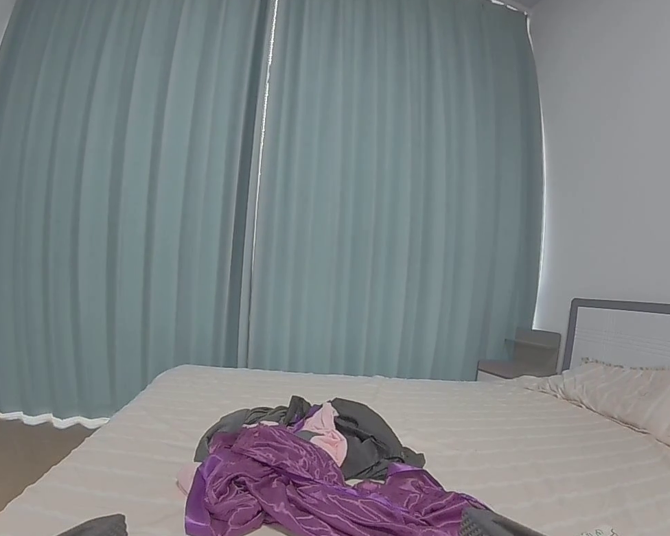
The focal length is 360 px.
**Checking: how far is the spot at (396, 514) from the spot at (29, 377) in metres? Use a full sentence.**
The real-world distance between the spot at (396, 514) and the spot at (29, 377) is approximately 1.96 m.

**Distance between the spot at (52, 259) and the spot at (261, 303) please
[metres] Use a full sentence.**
Taking depth into account, the spot at (52, 259) and the spot at (261, 303) are 1.10 m apart.

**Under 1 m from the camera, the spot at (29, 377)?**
No.

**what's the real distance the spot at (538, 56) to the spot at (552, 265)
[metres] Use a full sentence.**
The vector from the spot at (538, 56) to the spot at (552, 265) has a length of 1.45 m.

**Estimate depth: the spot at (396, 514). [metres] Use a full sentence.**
The camera is separated from the spot at (396, 514) by 0.42 m.

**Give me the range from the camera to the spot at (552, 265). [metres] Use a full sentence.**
The distance between the lens and the spot at (552, 265) is 1.99 m.

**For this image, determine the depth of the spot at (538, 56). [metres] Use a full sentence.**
The distance between the lens and the spot at (538, 56) is 2.18 m.

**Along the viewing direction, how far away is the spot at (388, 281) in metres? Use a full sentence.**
The depth at the spot at (388, 281) is 1.85 m.

